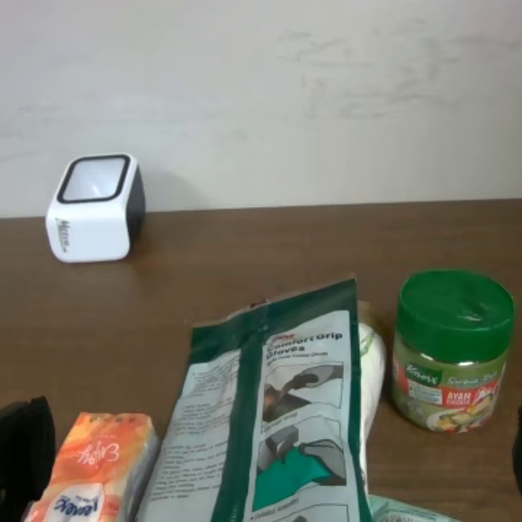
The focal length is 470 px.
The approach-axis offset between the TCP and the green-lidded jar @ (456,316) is 15.6 cm.
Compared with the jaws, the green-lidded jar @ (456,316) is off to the right.
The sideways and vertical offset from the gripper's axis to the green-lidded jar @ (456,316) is 10.2 cm to the right and 6.8 cm down.
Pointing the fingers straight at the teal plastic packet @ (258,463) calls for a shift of 0.8 cm to the left and 12.4 cm down.
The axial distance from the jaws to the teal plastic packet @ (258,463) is 10.4 cm.
